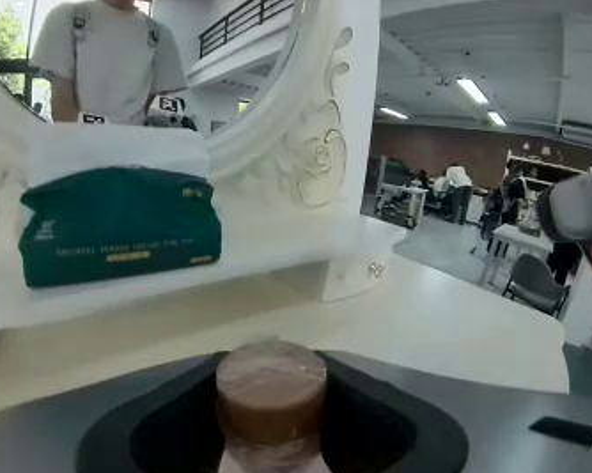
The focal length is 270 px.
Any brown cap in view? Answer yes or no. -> yes
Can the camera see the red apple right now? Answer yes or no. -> no
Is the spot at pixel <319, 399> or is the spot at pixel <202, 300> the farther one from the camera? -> the spot at pixel <202, 300>
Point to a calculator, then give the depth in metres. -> not in view
